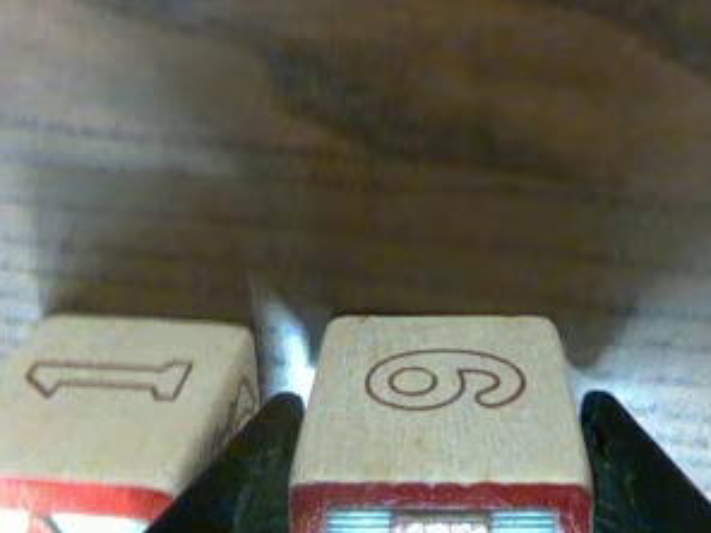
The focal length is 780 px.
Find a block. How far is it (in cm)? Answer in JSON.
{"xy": [440, 488], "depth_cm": 7.2}
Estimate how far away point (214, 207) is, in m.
0.098
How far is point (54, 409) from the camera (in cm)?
8.6
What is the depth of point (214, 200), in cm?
9.8
